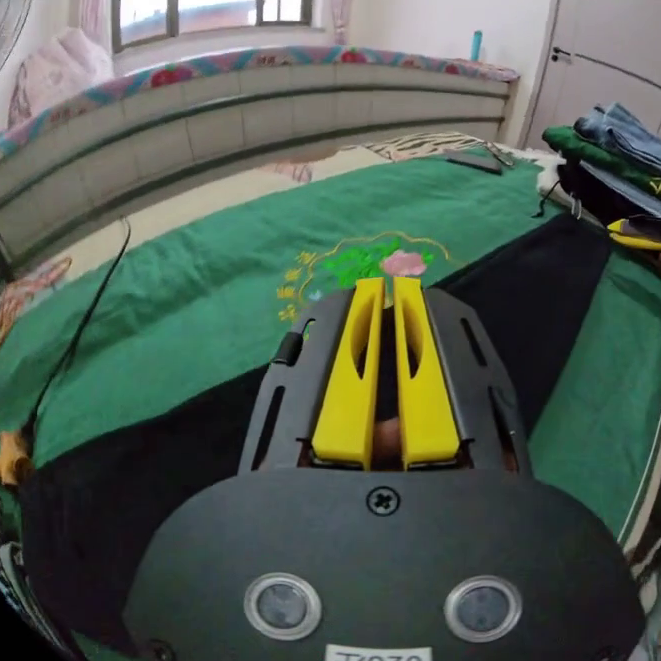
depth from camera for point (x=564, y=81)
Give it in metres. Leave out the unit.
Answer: 1.042
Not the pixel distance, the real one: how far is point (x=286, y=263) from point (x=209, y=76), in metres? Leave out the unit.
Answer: 0.973
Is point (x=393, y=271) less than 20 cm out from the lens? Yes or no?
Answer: no
